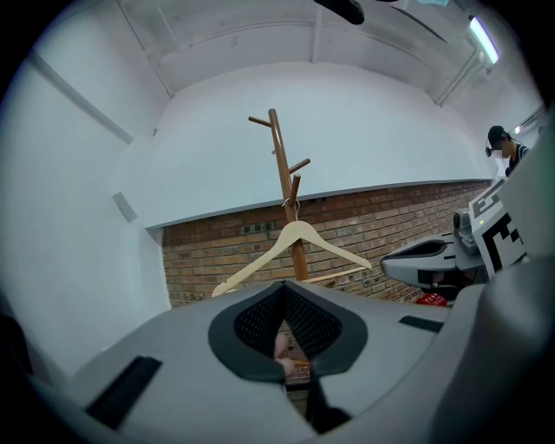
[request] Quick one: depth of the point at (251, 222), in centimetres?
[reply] It's roughly 79.3 cm from the lens.
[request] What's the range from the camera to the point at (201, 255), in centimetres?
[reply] It's 77.8 cm away.
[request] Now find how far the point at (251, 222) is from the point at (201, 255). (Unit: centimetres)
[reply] Just about 41.0 cm.
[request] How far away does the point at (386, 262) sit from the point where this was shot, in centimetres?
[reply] Roughly 13.3 cm.
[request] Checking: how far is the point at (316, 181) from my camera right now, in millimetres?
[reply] Around 673 mm.
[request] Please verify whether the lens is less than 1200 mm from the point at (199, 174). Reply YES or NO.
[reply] YES
